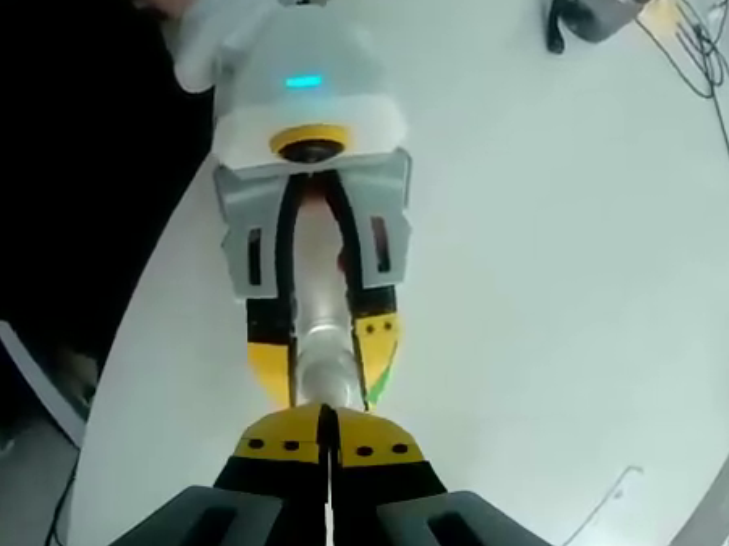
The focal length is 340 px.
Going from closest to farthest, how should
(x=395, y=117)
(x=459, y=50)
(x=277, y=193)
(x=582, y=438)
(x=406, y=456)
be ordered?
(x=406, y=456)
(x=395, y=117)
(x=277, y=193)
(x=459, y=50)
(x=582, y=438)

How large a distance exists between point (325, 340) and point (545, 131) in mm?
245

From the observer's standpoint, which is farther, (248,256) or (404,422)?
(404,422)

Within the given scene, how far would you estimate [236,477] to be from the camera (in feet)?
0.216

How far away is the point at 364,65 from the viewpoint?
8.9 centimetres

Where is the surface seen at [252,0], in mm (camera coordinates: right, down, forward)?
(-35, -88, 81)

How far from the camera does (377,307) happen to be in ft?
0.529

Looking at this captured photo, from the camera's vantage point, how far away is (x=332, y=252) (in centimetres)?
23.2

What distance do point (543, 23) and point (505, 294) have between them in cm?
27.6

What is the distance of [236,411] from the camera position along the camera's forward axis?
0.756ft

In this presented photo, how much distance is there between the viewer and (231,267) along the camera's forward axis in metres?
0.153

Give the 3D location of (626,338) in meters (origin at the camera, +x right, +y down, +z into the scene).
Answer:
(0.271, 0.074, 0.275)

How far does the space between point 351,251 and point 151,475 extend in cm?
27.4

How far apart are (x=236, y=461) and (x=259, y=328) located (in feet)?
0.293

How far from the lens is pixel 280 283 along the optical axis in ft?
0.509

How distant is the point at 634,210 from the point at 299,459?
0.366 m

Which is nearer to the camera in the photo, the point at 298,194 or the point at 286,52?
the point at 286,52

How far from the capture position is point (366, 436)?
91 mm

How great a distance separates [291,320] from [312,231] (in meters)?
0.084

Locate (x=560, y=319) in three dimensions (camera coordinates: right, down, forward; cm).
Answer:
(16.8, 4.2, 26.0)

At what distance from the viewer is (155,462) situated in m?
0.224

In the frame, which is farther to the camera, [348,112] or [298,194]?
[298,194]

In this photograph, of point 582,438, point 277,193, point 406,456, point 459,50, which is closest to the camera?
point 406,456
